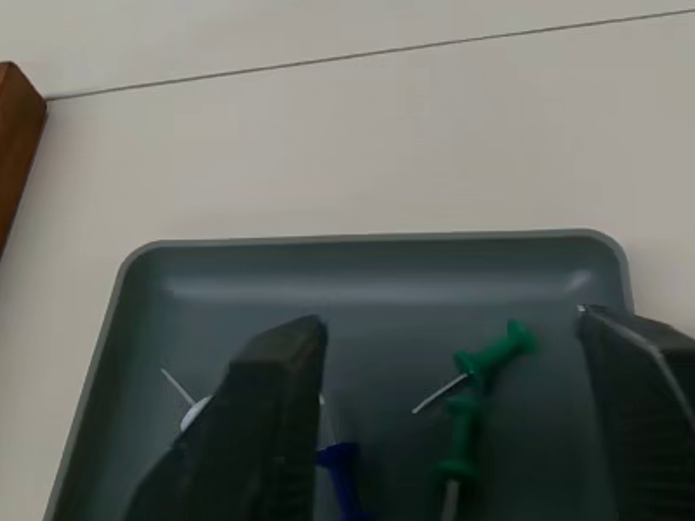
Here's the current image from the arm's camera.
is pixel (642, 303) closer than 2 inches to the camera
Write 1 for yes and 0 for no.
0
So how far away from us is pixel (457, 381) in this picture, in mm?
119
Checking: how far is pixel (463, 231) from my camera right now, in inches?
5.0
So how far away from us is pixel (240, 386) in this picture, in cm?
8.3
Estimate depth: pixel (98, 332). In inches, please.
5.6
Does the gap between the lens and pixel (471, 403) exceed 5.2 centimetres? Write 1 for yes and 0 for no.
1
